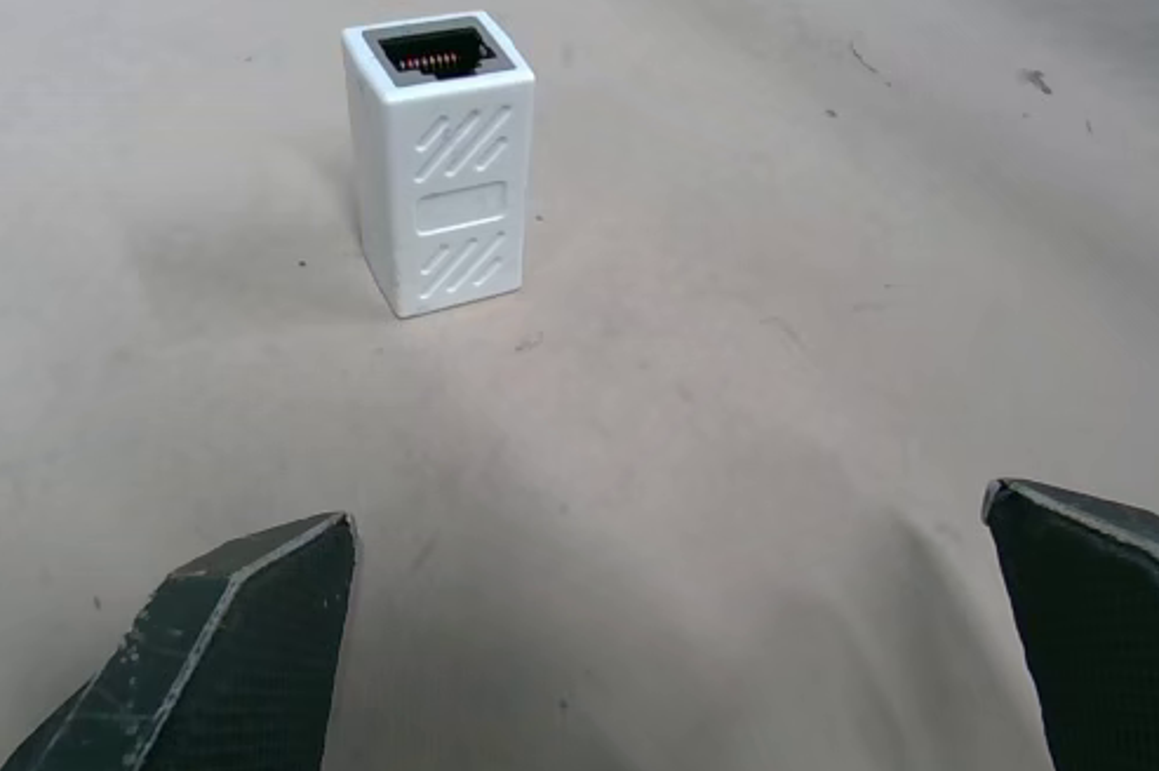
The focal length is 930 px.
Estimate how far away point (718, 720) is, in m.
0.10
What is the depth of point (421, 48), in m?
0.12
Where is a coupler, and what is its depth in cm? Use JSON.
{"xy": [440, 161], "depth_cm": 12.0}
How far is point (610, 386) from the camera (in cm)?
13.1
